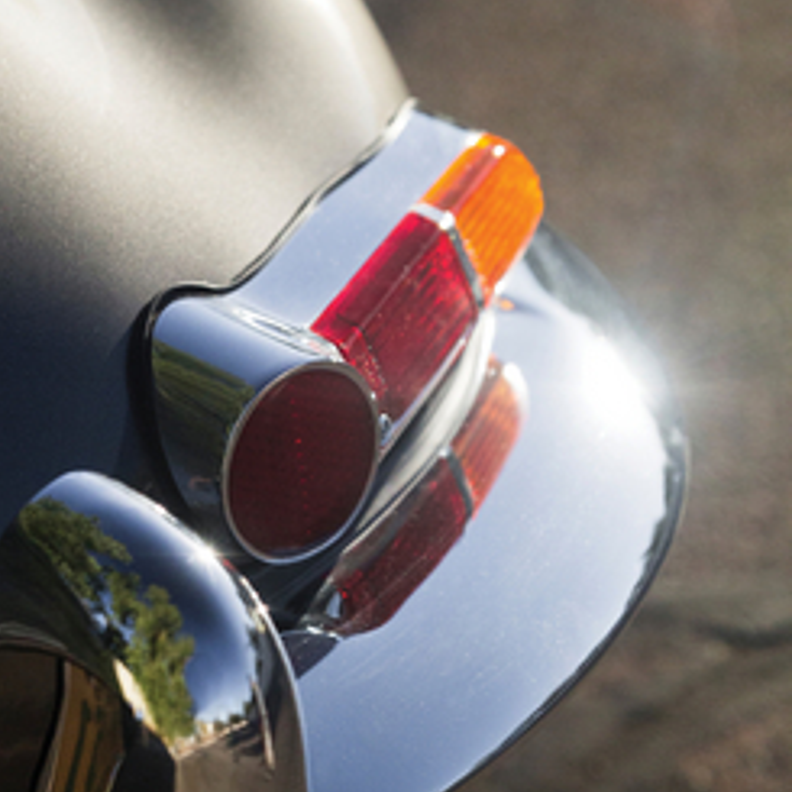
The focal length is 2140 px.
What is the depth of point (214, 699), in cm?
64.9
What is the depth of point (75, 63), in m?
0.805
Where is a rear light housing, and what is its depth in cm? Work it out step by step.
Location: (337, 337)
Edges: (195, 518), (499, 140)
Span in the image = sqrt((499 - 195)^2 + (518 - 140)^2) = 485 px
Real span: about 18.0 cm
Distance from the camera = focal length * real span / span in the image = 2140 * 18.0 / 485 = 79.4 cm
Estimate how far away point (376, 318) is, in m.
0.802
